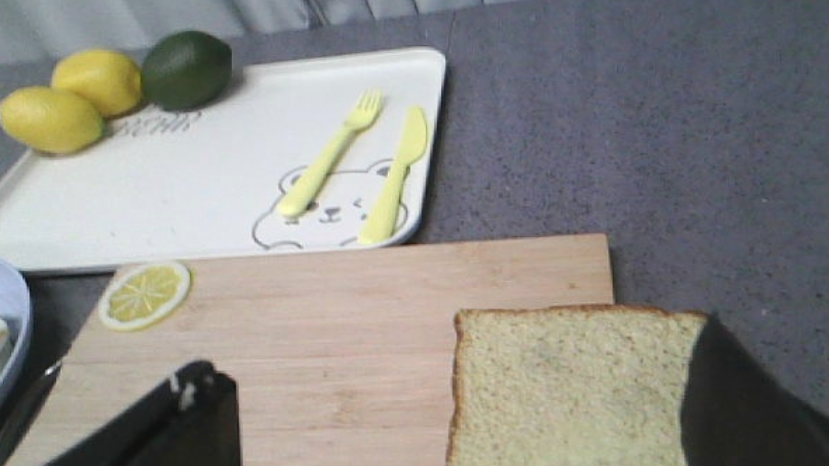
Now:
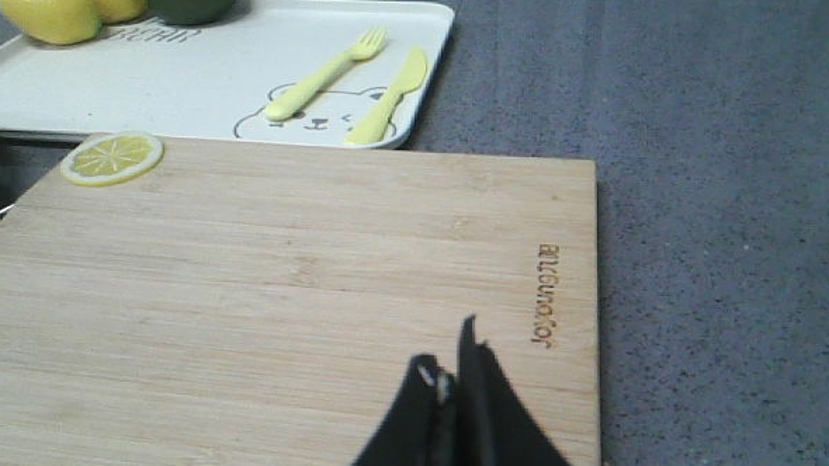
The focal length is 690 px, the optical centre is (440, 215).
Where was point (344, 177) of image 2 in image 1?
[366, 286]
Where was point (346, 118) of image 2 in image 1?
[358, 204]
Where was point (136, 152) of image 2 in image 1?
[166, 285]
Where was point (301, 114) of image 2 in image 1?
[314, 205]
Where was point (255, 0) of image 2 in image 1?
[247, 70]
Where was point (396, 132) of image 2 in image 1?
[408, 216]
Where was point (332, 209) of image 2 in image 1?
[360, 328]
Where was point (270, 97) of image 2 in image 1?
[281, 188]
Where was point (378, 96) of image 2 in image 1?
[385, 171]
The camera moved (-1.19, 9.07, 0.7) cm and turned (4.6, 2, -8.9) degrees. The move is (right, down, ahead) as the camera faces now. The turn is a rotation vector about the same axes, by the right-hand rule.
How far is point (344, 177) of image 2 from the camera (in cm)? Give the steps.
Match in image 1: (366, 286)
Lens distortion: small
Without the rotation = (366, 286) rotated by (-4.6, -2, 8.9) degrees = (326, 328)
Parallax in y = 328 - 177 = 151 px
Pixels from centre = 328 - 215 = 113 px
Depth = (focal length × move down - pixels from centre × move ahead) / parallax = (690 × 9.07 - 113 × 0.7) / 151 = (6258.3 - 79.1) / 151 = 6179.2 / 151 = 40.9 cm
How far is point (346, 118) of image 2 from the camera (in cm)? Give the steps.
Match in image 1: (358, 204)
Lens distortion: small
Without the rotation = (358, 204) rotated by (-4.6, -2, 8.9) degrees = (332, 245)
Parallax in y = 245 - 118 = 127 px
Pixels from centre = 245 - 215 = 30 px
Depth = (focal length × move down - pixels from centre × move ahead) / parallax = (690 × 9.07 - 30 × 0.7) / 127 = (6258.3 - 21) / 127 = 6237.3 / 127 = 49.1 cm
